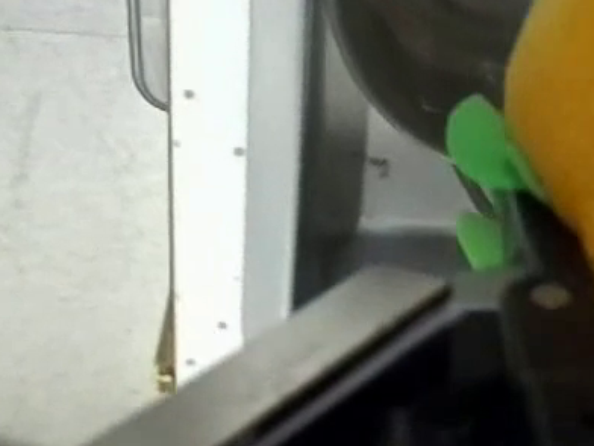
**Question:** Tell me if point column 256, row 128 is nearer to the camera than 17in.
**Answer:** yes

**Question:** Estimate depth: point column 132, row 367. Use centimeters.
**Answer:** 108.9cm

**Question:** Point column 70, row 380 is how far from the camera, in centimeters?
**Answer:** 109.9cm

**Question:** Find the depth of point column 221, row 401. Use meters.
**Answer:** 0.109m

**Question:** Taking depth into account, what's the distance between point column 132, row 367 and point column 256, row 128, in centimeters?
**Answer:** 80.2cm

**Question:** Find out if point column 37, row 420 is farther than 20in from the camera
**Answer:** yes

